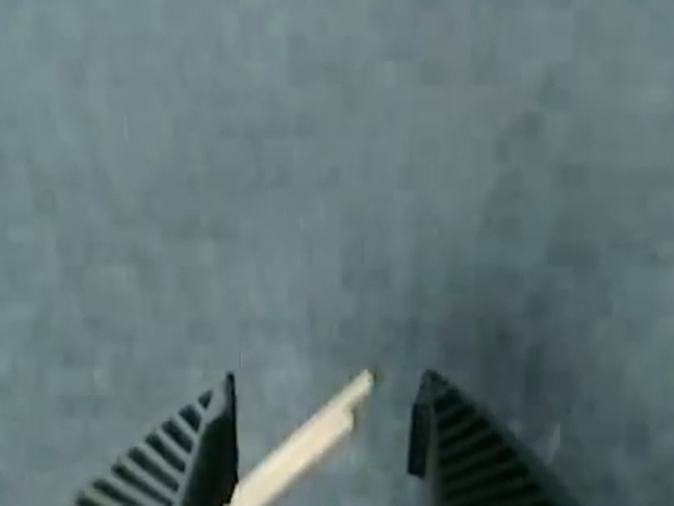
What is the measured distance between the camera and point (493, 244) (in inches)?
11.33

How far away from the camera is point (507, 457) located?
101 millimetres

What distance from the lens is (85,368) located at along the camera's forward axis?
0.878ft

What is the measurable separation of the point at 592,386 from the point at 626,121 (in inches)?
4.51

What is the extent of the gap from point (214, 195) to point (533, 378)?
0.14 m

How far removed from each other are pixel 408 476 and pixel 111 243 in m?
0.15

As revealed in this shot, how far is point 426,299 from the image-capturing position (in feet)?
0.92

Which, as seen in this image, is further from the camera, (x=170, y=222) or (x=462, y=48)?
(x=462, y=48)

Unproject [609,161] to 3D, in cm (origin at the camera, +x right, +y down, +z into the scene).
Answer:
(11.0, -3.7, 30.2)

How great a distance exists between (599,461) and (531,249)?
8.3 centimetres

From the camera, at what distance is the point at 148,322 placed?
27.5 cm

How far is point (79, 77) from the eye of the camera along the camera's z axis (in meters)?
0.32

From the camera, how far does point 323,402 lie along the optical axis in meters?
0.26

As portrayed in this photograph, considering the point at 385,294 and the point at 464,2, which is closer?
the point at 385,294

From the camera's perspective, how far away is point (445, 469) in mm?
99

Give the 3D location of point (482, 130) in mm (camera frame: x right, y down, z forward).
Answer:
(60, -51, 308)

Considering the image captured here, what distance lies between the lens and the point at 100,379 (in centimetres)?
26.6

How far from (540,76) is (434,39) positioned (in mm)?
48

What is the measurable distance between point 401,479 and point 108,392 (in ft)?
0.37

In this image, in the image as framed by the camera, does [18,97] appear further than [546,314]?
Yes

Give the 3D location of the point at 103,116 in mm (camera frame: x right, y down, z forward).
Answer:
(-100, -58, 311)
